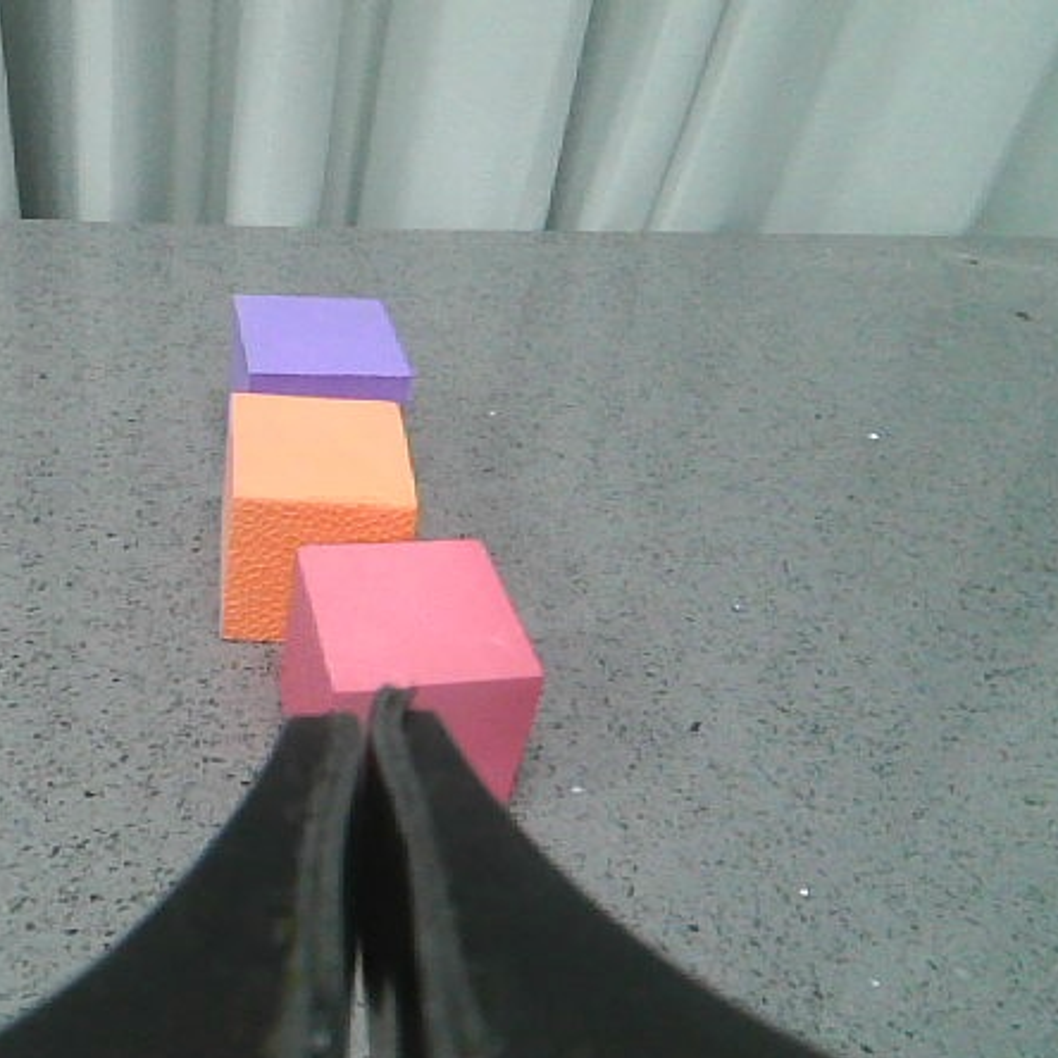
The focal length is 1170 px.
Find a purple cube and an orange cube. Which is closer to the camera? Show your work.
Purple cube: pixel (301, 346), depth ≈ 43.4 cm
Orange cube: pixel (318, 465), depth ≈ 37.2 cm
Compare the depths: 37.2 < 43.4
Closer to the camera: orange cube
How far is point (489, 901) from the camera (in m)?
0.081
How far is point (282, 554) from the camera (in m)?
0.369
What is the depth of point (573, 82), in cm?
65.9
